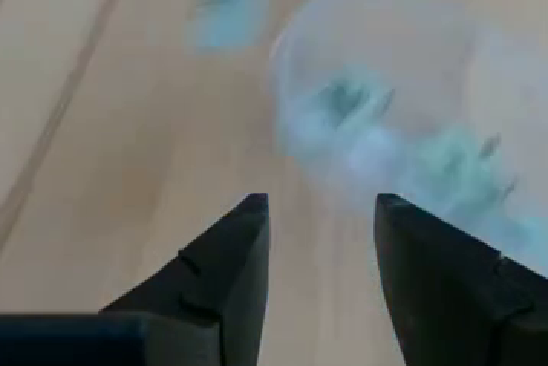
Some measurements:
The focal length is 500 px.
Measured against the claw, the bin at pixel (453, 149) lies right.
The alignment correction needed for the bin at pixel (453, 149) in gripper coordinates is 79 millimetres right and 39 millimetres down.
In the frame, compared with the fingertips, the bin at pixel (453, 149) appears higher.
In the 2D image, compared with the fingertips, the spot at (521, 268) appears lower.
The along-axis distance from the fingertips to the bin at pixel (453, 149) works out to 129 millimetres.
